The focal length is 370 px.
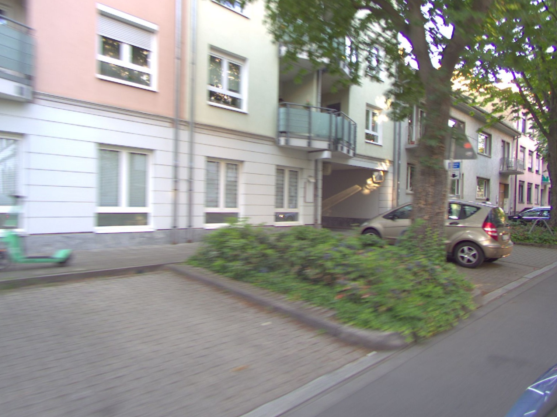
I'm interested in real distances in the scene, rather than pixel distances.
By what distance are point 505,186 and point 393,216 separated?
2805cm

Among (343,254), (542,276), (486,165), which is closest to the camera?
(343,254)

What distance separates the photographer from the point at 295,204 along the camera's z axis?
1323 centimetres

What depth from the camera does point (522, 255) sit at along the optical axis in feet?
36.6

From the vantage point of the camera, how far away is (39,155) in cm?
713

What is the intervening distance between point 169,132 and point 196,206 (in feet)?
6.72

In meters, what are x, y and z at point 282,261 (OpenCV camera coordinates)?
(0.06, 0.95, 6.83)

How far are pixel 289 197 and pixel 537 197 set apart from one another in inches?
1406

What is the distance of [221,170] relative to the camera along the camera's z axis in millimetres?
10734

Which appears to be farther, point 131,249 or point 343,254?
point 131,249

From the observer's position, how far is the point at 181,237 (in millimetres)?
9577

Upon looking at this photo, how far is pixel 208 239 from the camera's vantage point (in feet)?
21.9

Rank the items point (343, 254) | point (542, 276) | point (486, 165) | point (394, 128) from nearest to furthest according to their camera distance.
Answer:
point (343, 254) → point (542, 276) → point (394, 128) → point (486, 165)

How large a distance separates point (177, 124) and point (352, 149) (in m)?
7.53

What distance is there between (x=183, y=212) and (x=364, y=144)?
9219mm

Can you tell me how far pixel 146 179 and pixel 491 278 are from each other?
808 cm

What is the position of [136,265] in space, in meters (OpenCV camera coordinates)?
(-2.53, 0.98, 6.33)

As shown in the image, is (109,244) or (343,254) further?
(109,244)

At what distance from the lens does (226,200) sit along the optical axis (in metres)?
11.0

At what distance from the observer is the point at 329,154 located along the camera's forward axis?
12.8m

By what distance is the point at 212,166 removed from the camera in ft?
34.8

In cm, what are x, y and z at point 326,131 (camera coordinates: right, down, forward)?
(159, -253, 1268)

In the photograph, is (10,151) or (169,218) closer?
(10,151)
